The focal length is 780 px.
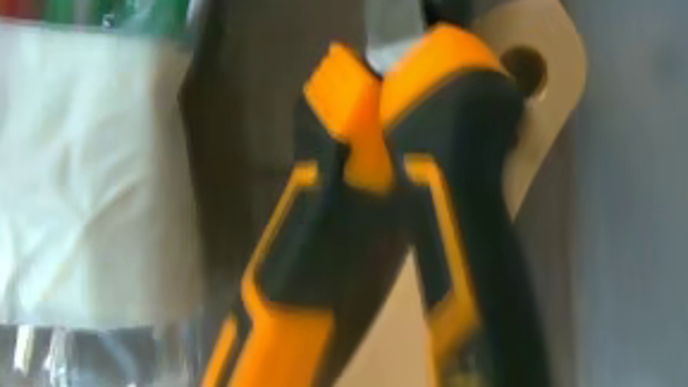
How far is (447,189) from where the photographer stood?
0.14 m

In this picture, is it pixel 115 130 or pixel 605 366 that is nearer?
pixel 115 130

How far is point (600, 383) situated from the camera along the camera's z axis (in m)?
0.18

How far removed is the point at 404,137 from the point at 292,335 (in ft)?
0.14

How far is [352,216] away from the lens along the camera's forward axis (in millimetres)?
148

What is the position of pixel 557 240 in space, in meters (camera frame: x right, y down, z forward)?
(0.050, 0.011, 0.176)

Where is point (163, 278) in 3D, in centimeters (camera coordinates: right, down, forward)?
(-3.1, 1.5, 14.7)

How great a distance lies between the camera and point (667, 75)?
0.569ft

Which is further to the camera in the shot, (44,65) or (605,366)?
(605,366)

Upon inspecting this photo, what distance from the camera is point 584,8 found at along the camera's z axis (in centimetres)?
17.2

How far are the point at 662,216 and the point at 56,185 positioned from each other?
12.8cm

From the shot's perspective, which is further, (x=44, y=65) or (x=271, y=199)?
(x=271, y=199)

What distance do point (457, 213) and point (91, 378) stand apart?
0.294 feet

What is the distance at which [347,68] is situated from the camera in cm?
14.9

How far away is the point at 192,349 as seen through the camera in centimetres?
17.9

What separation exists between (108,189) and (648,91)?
11.7 centimetres

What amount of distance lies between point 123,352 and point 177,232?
0.145 feet

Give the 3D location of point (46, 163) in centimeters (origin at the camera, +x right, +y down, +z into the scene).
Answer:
(-4.9, -0.5, 14.3)

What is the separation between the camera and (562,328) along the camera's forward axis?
17.7 cm

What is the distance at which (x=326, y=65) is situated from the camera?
15.2 centimetres

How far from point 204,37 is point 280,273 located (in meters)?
0.06
